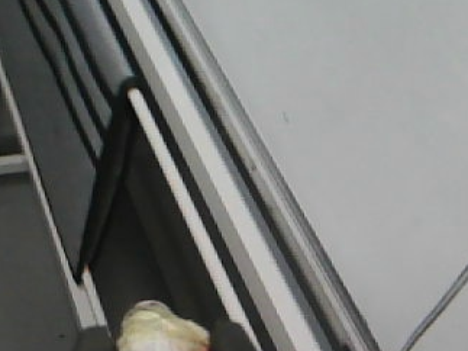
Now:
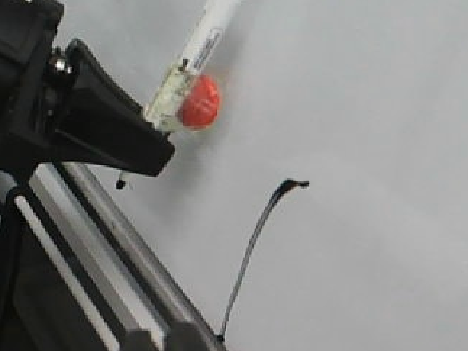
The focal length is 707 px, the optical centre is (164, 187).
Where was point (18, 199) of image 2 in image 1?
[132, 93]
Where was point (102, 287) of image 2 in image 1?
[226, 236]
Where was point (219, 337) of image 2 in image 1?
out of view
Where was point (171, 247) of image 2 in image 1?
[335, 218]
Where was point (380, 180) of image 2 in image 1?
out of view
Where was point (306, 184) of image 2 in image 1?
out of view
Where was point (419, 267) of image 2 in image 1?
out of view
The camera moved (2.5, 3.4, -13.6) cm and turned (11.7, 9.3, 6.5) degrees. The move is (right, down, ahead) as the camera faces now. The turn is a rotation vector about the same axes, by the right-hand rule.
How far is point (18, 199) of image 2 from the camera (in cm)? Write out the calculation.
In image 1: (132, 93)
Lens distortion: small
With the camera's turn undone = (132, 93) rotated by (-11.7, -9.3, -6.5) degrees = (13, 248)
Shift in y = 248 − 199 = 49 px
Pixels from centre = 248 − 187 = 61 px
Depth = (focal length × move down − pixels from centre × move ahead) / shift = (707 × 3.4 − 61 × (-13.6)) / 49 = (2403.8 − (-829.6)) / 49 = 3233.4 / 49 = 66.0 cm
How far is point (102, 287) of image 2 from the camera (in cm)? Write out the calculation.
In image 1: (226, 236)
Lens distortion: small
With the camera's turn undone = (226, 236) rotated by (-11.7, -9.3, -6.5) degrees = (125, 384)
Shift in y = 384 − 287 = 97 px
Pixels from centre = 384 − 187 = 197 px
Depth = (focal length × move down − pixels from centre × move ahead) / shift = (707 × 3.4 − 197 × (-13.6)) / 97 = (2403.8 − (-2679.2)) / 97 = 5083 / 97 = 52.4 cm
